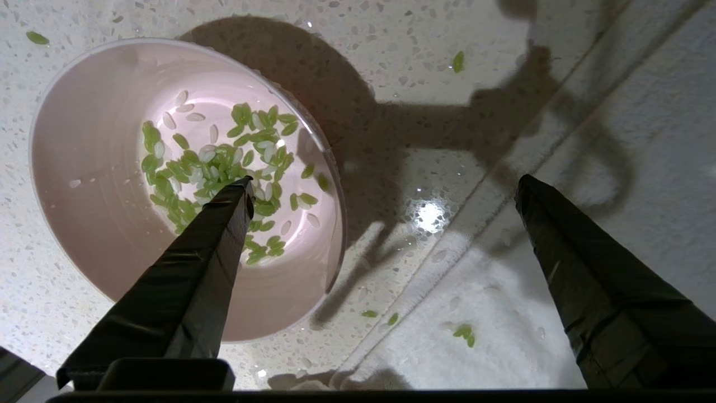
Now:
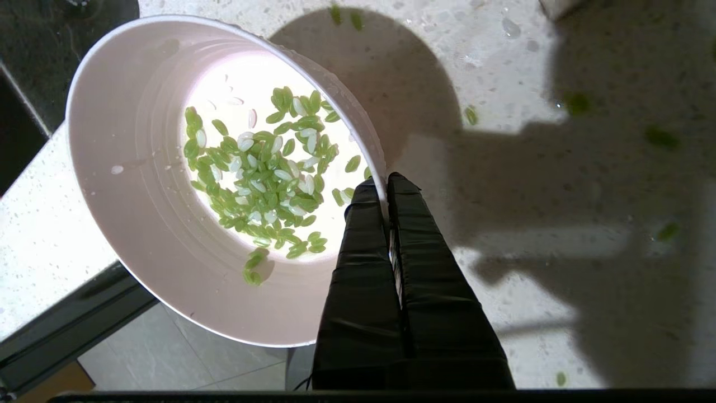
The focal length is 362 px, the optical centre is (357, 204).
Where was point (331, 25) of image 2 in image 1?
out of view
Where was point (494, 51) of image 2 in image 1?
out of view
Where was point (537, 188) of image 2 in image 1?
out of view
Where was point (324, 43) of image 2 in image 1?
out of view
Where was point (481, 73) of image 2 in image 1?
out of view
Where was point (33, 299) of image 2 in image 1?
out of view
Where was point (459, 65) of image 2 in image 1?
out of view
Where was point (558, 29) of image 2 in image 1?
out of view
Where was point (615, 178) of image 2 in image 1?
out of view
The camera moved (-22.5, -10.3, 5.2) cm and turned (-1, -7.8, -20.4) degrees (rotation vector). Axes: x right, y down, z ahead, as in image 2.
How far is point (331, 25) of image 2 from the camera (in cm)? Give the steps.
Same point in image 1: out of view, so can't triangulate
Depth ≈ 15.7 cm
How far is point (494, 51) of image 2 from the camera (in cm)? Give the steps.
Same point in image 1: out of view, so can't triangulate
Depth ≈ 13.7 cm
